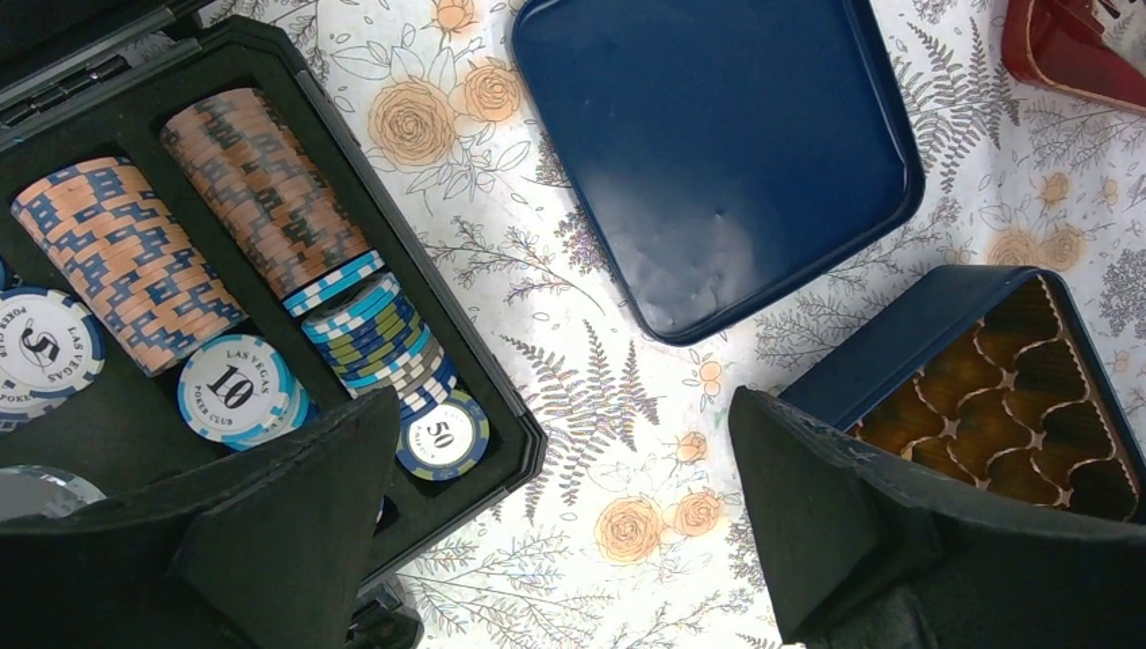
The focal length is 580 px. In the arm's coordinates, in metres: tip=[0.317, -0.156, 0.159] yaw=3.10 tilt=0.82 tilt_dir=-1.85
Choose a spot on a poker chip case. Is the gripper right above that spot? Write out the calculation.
Poker chip case: at (89, 107)
Where the gripper would land: (498, 343)
Offset right in the picture ≈ -0.146 m
Offset up in the picture ≈ 0.090 m
Picture right, in the arm's axes = (cos(yaw), sin(yaw)) = (cos(3.10), sin(3.10)) = (-0.999, 0.042)
Picture up, in the arm's axes = (-sin(yaw), cos(yaw)) = (-0.042, -0.999)
Move = offset right × picture right + offset up × picture up = -0.146 × (-0.999, 0.042) + 0.090 × (-0.042, -0.999) = (0.142, -0.096) m
Target = tip + move = (0.317, -0.156) + (0.142, -0.096) = (0.459, -0.252) m
Length of the move = √(0.142² + (-0.096)²) = 0.171 m
Lined up (within 0.02 m)? 0.171 ≥ 0.02, so no
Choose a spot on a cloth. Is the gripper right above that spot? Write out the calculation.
Cloth: at (607, 561)
Where the gripper would land: (498, 343)
Offset right in the picture ≈ 0.059 m
Offset up in the picture ≈ -0.123 m
Picture right, in the arm's axes = (cos(yaw), sin(yaw)) = (cos(3.10), sin(3.10)) = (-0.999, 0.042)
Picture up, in the arm's axes = (-sin(yaw), cos(yaw)) = (-0.042, -0.999)
Move = offset right × picture right + offset up × picture up = 0.059 × (-0.999, 0.042) + (-0.123) × (-0.042, -0.999) = (-0.054, 0.125) m
Target = tip + move = (0.317, -0.156) + (-0.054, 0.125) = (0.263, -0.031) m
Length of the move = √((-0.054)² + 0.125²) = 0.136 m
Lined up (within 0.02 m)? 0.136 ≥ 0.02, so no
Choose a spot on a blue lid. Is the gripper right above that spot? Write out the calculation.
Blue lid: at (722, 104)
Where the gripper would land: (498, 343)
Offset right in the picture ≈ 0.117 m
Offset up in the picture ≈ 0.124 m
Picture right, in the arm's axes = (cos(yaw), sin(yaw)) = (cos(3.10), sin(3.10)) = (-0.999, 0.042)
Picture up, in the arm's axes = (-sin(yaw), cos(yaw)) = (-0.042, -0.999)
Move = offset right × picture right + offset up × picture up = 0.117 × (-0.999, 0.042) + 0.124 × (-0.042, -0.999) = (-0.122, -0.119) m
Target = tip + move = (0.317, -0.156) + (-0.122, -0.119) = (0.195, -0.275) m
Length of the move = √((-0.122)² + (-0.119)²) = 0.170 m
Lined up (within 0.02 m)? 0.170 ≥ 0.02, so no
